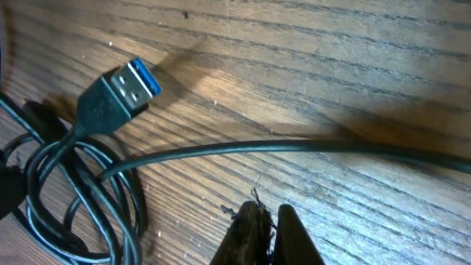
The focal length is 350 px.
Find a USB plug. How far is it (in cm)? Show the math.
Location: (113, 100)
Endpoints: (97, 79), (127, 121)
Apparent size = √((127 − 97)² + (121 − 79)²) = 52 px
Actual size ≈ 1.6 cm
Distance from the camera = focal length × actual size ÷ apparent size = 350 × 1.6 ÷ 52 = 10.8 cm
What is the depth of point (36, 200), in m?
0.153
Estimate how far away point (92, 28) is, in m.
0.149
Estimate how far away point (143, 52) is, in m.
0.140
